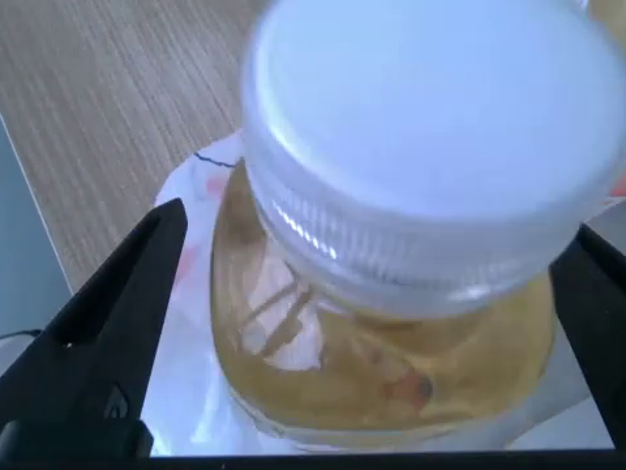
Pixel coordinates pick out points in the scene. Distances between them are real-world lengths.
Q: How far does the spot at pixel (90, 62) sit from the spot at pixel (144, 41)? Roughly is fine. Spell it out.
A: four centimetres
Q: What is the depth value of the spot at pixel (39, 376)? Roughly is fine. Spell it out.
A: seven centimetres
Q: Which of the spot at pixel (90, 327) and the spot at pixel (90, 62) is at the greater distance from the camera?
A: the spot at pixel (90, 62)
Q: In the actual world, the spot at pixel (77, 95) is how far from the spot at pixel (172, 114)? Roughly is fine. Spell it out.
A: six centimetres
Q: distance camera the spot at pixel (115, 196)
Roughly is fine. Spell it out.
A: twenty-four centimetres
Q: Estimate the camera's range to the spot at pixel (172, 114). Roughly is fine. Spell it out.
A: twenty-six centimetres
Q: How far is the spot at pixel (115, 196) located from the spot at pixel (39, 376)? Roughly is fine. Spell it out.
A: nineteen centimetres
